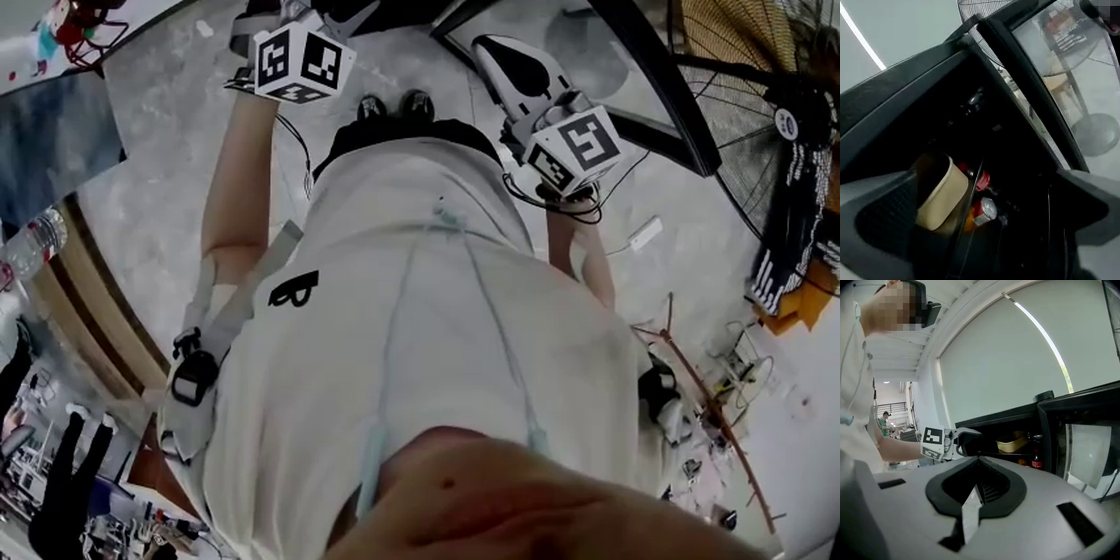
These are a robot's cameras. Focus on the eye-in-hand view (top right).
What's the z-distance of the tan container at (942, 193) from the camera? Roughly 20.2 centimeters.
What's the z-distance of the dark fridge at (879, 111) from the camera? Roughly 8.4 centimeters.
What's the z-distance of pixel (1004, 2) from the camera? Roughly 47.3 centimeters.
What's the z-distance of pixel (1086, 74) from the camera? Roughly 32.8 centimeters.
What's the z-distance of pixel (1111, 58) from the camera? Roughly 31.5 centimeters.
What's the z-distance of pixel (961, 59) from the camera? Roughly 17.6 centimeters.
